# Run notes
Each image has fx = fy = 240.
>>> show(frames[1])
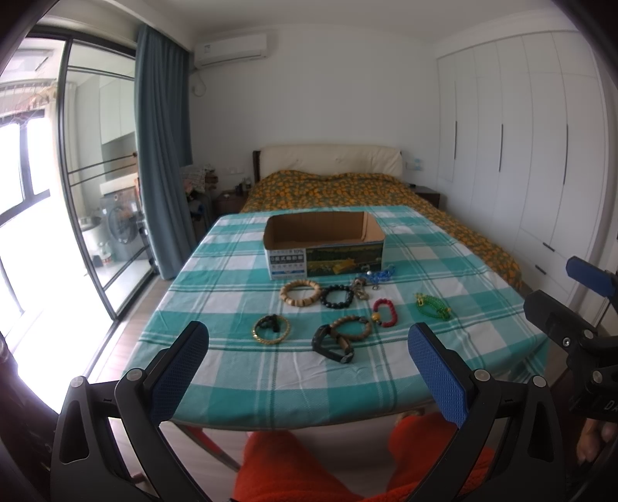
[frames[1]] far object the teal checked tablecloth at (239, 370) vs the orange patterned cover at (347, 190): orange patterned cover
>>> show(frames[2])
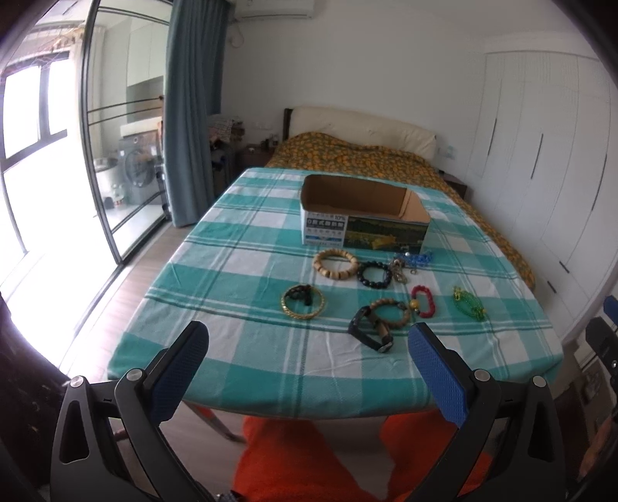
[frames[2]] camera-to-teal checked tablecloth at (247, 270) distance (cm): 42.4
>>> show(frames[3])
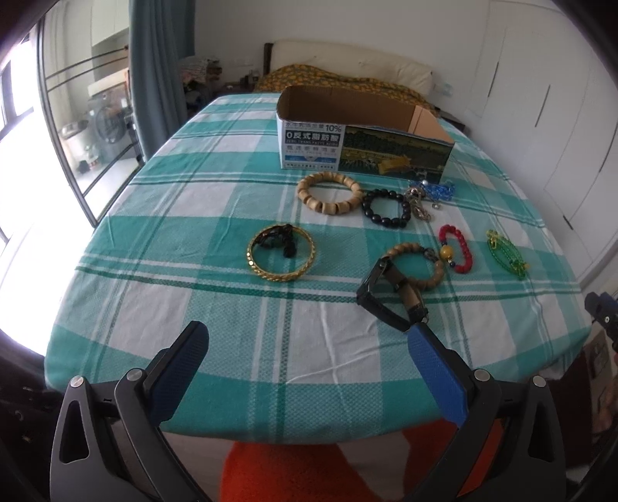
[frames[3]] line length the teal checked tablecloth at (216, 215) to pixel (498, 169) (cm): 70.7
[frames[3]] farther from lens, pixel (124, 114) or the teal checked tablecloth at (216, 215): pixel (124, 114)
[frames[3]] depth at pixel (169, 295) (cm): 19.6
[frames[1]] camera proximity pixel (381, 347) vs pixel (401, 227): pixel (381, 347)
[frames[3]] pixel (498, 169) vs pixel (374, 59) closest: pixel (498, 169)
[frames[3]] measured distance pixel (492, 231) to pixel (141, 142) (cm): 199.8
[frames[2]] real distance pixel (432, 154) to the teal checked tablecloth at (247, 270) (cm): 269.7
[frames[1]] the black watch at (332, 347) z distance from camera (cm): 37.0
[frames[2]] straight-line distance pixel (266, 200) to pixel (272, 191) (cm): 7.1
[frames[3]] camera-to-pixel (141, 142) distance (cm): 131.0
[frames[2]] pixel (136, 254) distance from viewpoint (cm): 154.9
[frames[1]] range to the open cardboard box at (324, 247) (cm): 52.0
